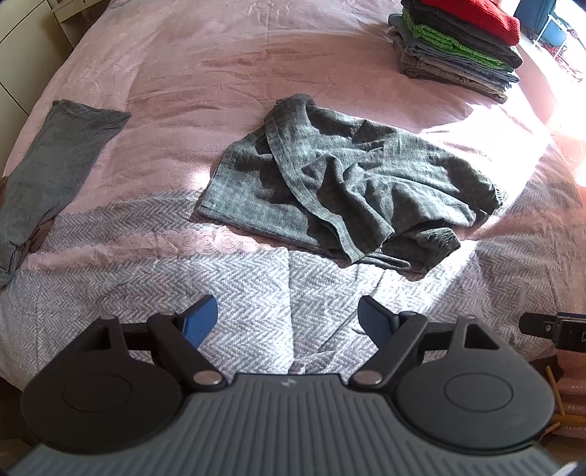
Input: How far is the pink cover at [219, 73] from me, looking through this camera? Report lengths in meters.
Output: 0.471 meters
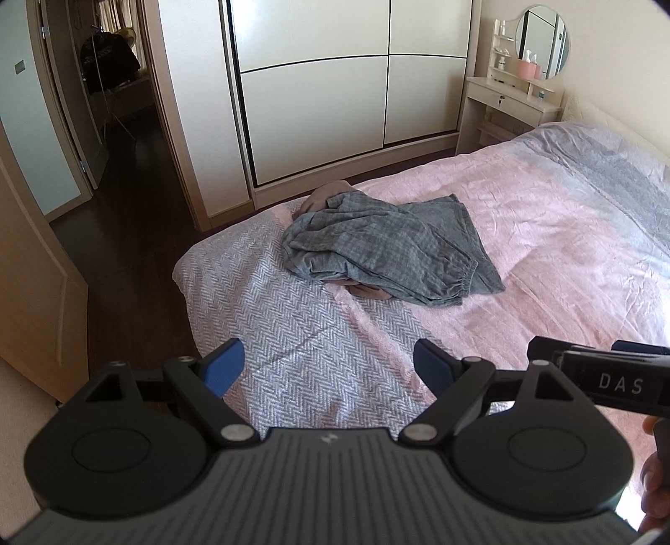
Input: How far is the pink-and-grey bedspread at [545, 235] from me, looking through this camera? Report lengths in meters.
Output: 0.695 meters
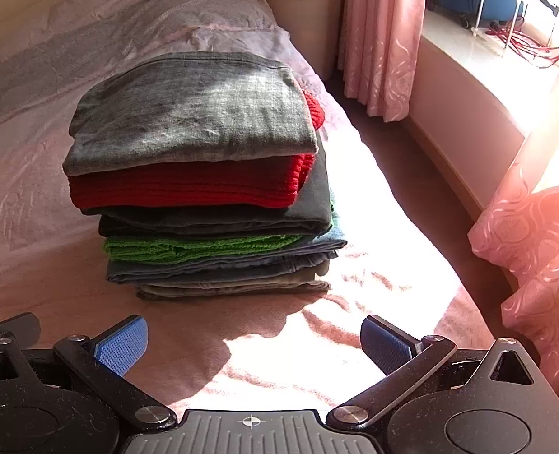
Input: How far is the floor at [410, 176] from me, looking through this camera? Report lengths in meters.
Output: 1.372 meters
